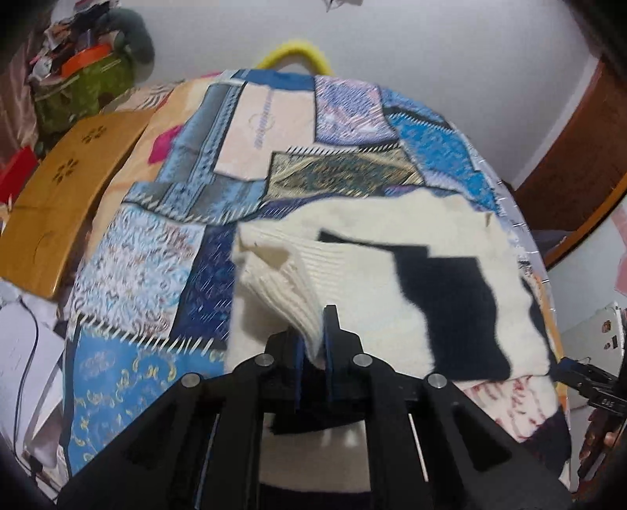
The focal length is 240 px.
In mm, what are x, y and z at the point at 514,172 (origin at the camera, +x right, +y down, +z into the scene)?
(1915, -775, 1608)

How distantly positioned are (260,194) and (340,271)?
0.720 ft

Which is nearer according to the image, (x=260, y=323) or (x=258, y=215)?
(x=260, y=323)

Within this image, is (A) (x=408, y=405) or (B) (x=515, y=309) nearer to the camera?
(A) (x=408, y=405)

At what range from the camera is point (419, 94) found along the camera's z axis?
3.817 ft

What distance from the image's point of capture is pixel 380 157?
392 mm

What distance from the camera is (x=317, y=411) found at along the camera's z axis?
0.112 meters

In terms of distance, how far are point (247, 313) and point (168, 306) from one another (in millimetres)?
113

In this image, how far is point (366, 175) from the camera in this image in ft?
1.151

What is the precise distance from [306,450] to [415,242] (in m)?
0.192

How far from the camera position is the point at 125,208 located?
215 mm

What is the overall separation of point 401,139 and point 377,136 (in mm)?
50

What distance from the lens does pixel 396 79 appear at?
1095 mm

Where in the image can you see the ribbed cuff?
(282, 283)

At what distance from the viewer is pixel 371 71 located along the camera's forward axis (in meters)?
1.064

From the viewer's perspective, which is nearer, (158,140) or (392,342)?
(392,342)

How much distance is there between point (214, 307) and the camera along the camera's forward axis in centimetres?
17.9

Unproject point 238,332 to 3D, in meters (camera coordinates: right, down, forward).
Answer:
(-0.046, 0.048, 0.134)
